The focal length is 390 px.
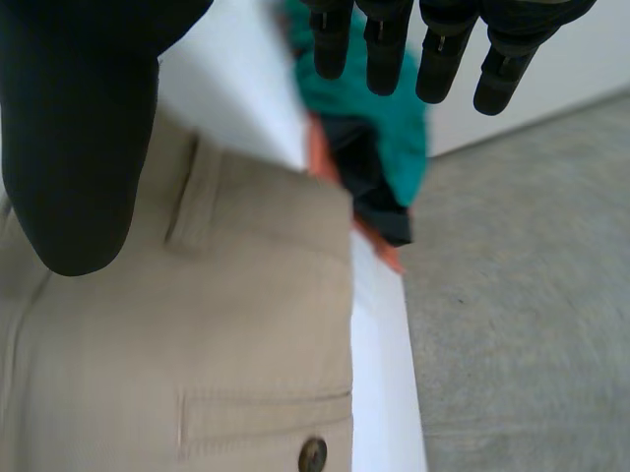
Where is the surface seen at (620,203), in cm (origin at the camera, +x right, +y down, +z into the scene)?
(52.0, -5.0, 64.7)

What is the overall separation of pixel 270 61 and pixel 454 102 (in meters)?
0.475

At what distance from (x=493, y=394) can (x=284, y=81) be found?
551 millimetres

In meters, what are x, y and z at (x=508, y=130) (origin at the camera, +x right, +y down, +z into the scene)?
(0.423, -0.221, 0.828)

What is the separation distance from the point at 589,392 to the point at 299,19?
64.9cm

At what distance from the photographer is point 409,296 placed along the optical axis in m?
0.750

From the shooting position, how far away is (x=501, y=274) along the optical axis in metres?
0.683

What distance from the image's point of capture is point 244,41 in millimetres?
420

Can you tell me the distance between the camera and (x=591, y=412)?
20.59 inches

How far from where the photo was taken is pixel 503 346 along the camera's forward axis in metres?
0.621

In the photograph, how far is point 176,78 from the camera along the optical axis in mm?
298

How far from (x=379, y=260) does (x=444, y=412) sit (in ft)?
0.861

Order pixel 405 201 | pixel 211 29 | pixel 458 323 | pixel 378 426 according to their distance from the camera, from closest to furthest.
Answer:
pixel 211 29, pixel 378 426, pixel 405 201, pixel 458 323

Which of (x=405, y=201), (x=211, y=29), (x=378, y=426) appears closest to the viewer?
(x=211, y=29)

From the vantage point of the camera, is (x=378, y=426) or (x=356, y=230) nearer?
(x=378, y=426)

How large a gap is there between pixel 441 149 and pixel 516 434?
0.579 m

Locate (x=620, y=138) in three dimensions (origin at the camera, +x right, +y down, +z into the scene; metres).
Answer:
(0.569, -0.175, 0.707)

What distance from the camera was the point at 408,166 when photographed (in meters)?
0.549

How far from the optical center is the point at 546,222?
692 mm

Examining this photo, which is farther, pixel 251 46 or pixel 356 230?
pixel 356 230

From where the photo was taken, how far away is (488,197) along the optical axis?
78.1cm

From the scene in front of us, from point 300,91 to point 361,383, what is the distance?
365 mm
